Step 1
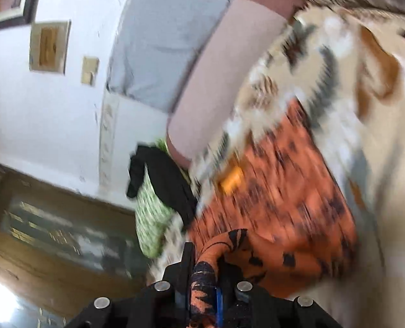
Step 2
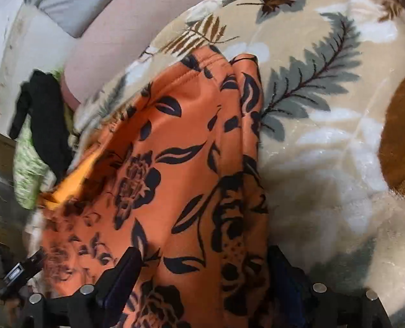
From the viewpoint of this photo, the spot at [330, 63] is 12.3 cm away.
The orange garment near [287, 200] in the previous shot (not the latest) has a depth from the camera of 24.8 cm.
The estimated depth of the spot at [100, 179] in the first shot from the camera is 139.3 cm.
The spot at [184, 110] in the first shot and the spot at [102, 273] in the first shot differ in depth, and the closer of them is the spot at [184, 110] in the first shot.
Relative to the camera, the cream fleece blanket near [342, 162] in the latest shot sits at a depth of 9.4 cm.
